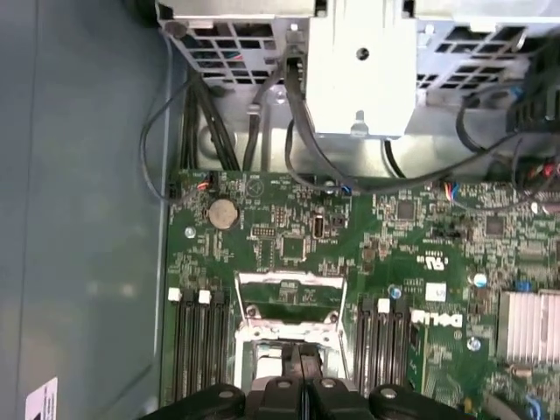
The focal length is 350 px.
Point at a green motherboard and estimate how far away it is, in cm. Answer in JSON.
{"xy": [416, 271], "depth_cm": 23.1}
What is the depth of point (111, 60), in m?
0.168
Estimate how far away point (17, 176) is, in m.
0.114
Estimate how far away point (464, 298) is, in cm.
22.8
